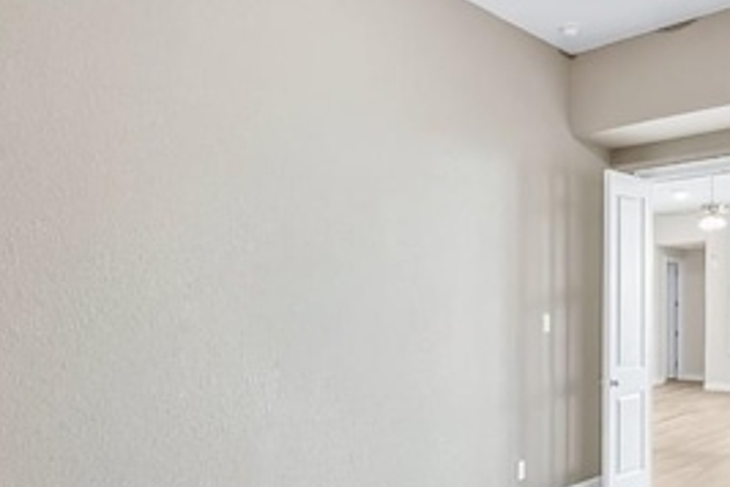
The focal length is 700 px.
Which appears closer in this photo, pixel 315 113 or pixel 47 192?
pixel 47 192

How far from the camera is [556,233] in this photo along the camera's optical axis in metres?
4.79

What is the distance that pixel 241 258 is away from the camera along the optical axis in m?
3.04

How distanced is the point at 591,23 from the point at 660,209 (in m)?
8.11

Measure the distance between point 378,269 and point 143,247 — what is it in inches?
50.0

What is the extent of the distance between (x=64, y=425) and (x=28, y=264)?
57 centimetres

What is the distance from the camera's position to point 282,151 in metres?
3.25

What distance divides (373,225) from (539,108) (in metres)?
1.83

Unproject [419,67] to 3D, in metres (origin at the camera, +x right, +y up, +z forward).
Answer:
(0.31, 0.94, 3.97)

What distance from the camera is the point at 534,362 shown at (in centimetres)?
452

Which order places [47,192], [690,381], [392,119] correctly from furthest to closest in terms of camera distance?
[690,381] > [392,119] > [47,192]

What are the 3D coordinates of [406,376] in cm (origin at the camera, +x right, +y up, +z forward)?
(23, -72, 369)

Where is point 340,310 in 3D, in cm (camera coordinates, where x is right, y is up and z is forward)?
(-11, -34, 341)

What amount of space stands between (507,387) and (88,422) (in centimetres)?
261

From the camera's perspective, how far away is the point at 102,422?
8.38ft

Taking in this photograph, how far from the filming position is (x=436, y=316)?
3.90 meters

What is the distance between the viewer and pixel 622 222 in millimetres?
4950

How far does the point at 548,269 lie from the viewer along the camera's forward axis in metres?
4.70

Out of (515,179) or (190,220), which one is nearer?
(190,220)

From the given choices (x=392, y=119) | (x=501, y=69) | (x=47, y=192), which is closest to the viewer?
(x=47, y=192)

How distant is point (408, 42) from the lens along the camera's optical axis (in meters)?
3.92

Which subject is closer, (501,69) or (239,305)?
(239,305)

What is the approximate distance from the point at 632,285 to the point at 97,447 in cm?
383
